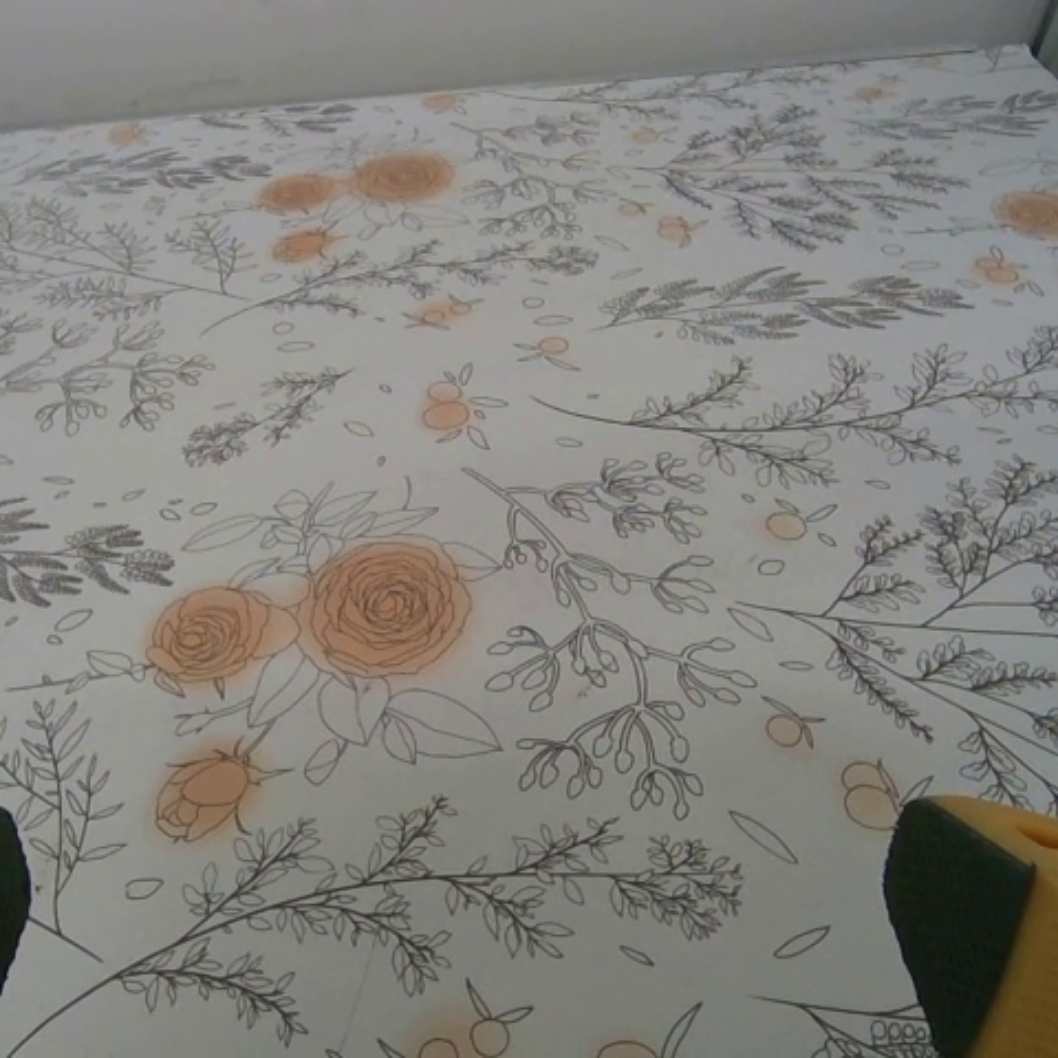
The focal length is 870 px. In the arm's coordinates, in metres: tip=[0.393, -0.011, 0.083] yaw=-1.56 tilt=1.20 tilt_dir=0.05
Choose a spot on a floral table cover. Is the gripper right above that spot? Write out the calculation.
Floral table cover: pixel (457, 541)
Going straight down, the gripper lands at: (493, 1013)
Error right in the picture ≈ -0.006 m
Error up in the picture ≈ 0.103 m
Picture right, in the arm's axes = (cos(yaw), sin(yaw)) = (cos(-1.56), sin(-1.56)) = (0.011, -1.000)
Picture up, in the arm's axes = (-sin(yaw), cos(yaw)) = (1.000, 0.011)
Move = error right · picture right + error up · picture up = -0.006 · (0.011, -1.000) + 0.103 · (1.000, 0.011) = (0.103, 0.007) m
New position = tip + move = (0.393, -0.011) + (0.103, 0.007) = (0.496, -0.004) m
Length of the move = √(0.103² + 0.007²) = 0.103 m
Lined up (within 0.02 m)? 0.103 ≥ 0.02, so no
